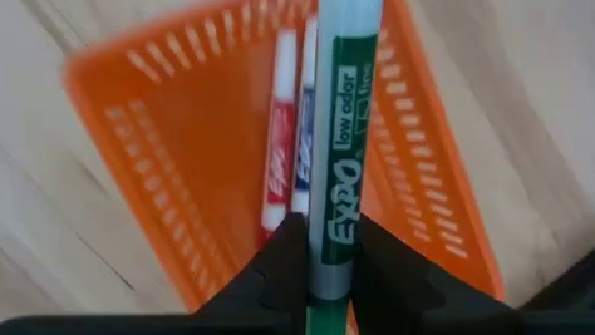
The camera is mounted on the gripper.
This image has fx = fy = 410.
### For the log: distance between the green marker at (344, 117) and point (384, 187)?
The distance is about 141 mm.

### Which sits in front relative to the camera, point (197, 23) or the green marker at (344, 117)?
That would be the green marker at (344, 117).

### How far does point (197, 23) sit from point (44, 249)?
Just about 131 mm.

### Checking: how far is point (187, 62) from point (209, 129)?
Looks like 35 mm.

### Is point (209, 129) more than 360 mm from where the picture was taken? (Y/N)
N.

